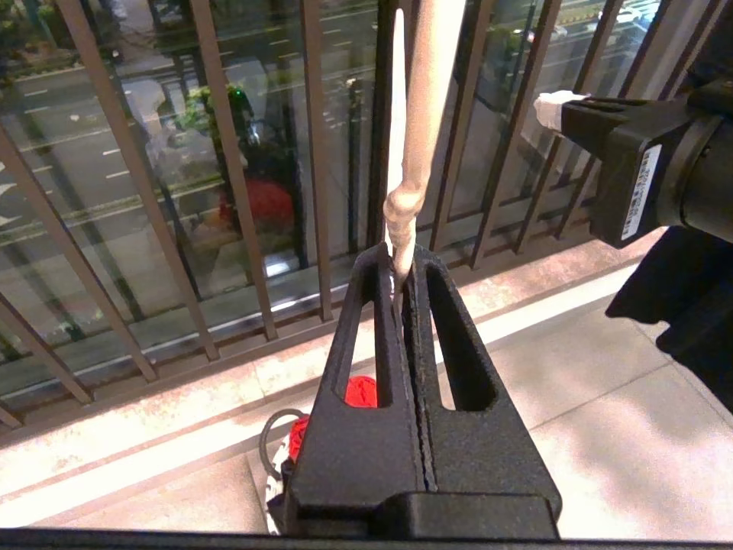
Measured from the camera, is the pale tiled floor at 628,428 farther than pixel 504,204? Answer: Yes
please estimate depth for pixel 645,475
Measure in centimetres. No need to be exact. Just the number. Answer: 129
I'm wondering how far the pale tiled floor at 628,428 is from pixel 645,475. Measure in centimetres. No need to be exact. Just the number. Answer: 12
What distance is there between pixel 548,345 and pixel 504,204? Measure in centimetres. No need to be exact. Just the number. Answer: 55
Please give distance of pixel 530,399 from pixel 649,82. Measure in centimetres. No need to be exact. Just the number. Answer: 83
